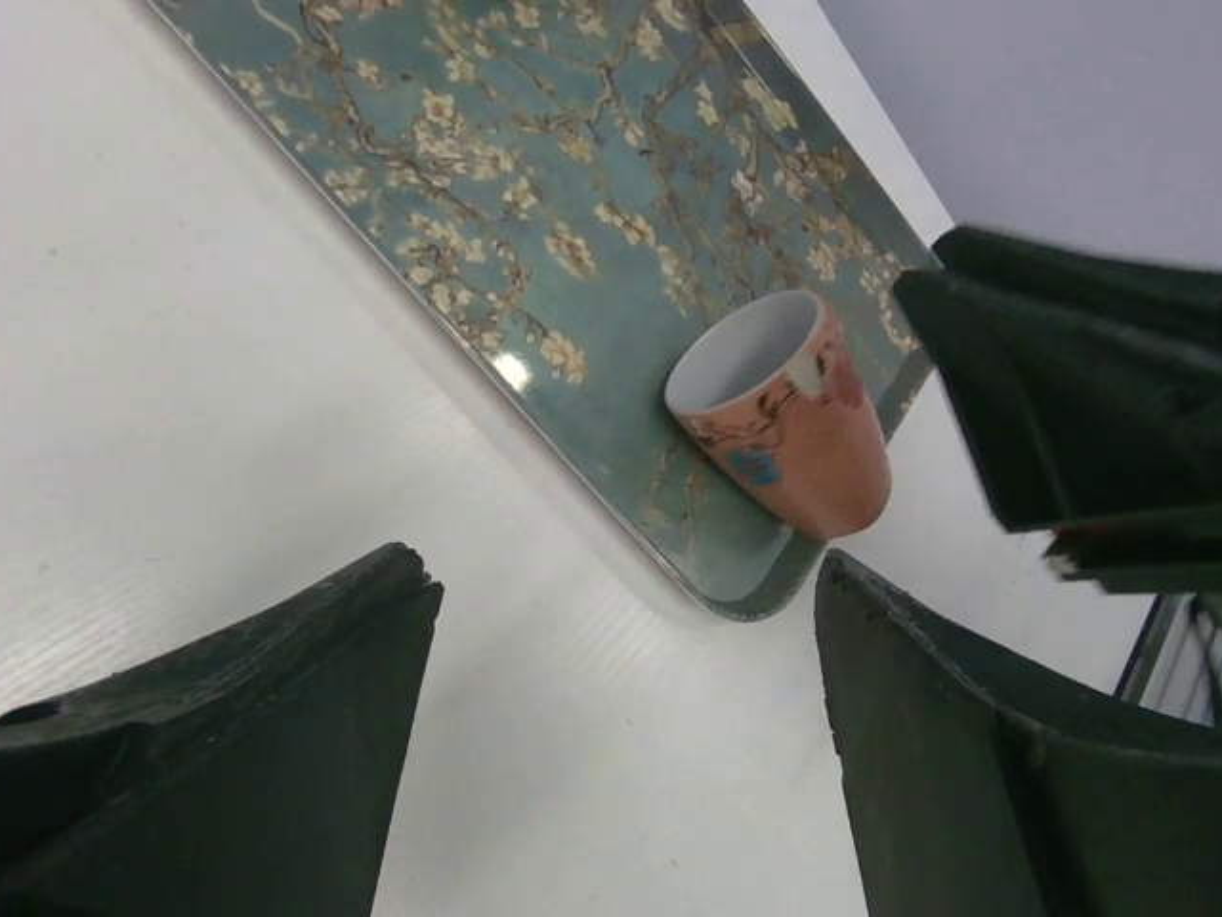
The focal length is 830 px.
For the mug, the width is 73 mm.
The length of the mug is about 122 mm.
